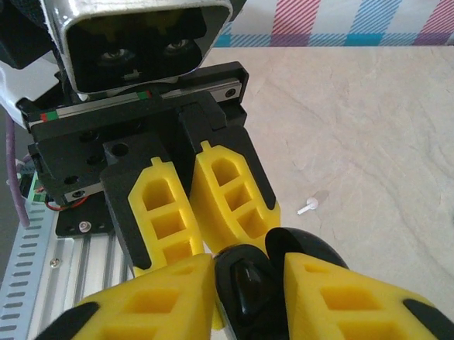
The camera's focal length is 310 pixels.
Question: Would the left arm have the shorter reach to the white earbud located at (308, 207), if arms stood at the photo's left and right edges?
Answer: No.

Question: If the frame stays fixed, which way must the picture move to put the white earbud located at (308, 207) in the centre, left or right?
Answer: Left.

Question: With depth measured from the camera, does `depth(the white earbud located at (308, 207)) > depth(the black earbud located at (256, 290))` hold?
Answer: Yes.

